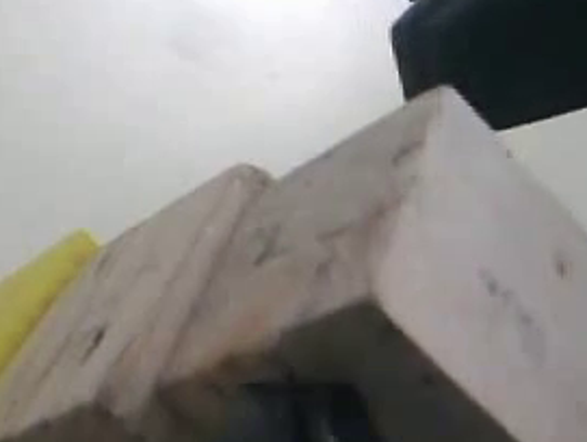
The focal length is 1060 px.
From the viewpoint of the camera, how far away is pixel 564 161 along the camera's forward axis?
60.2 centimetres

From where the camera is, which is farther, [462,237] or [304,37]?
[304,37]

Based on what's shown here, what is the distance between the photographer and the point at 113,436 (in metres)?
0.14

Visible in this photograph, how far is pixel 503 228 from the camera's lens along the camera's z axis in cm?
12.8

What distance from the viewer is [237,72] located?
447 mm

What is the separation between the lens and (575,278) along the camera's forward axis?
135mm

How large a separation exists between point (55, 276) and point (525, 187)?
3.78 inches

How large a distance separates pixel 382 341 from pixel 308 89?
14.63 inches

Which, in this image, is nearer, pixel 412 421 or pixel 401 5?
pixel 412 421

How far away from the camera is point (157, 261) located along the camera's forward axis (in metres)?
0.16

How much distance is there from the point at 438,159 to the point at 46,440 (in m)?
0.07

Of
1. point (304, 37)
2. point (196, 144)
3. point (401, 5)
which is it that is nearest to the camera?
point (196, 144)

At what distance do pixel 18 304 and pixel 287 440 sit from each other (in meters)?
0.10

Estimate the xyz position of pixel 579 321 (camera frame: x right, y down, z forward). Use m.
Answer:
(0.035, 0.012, 0.131)

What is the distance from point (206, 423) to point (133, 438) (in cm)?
1.3

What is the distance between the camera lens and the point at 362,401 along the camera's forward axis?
113mm

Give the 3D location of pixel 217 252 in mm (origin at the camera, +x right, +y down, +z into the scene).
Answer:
(-10, 4, 146)

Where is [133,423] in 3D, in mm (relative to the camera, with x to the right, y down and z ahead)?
(-20, 25, 133)

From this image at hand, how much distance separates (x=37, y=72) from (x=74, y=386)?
0.829 feet

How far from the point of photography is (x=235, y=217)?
0.505 ft

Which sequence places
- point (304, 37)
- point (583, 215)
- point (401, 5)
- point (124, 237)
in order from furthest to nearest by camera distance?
point (583, 215) → point (401, 5) → point (304, 37) → point (124, 237)

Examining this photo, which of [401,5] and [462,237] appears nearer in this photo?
[462,237]

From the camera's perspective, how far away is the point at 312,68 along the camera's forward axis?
1.578ft
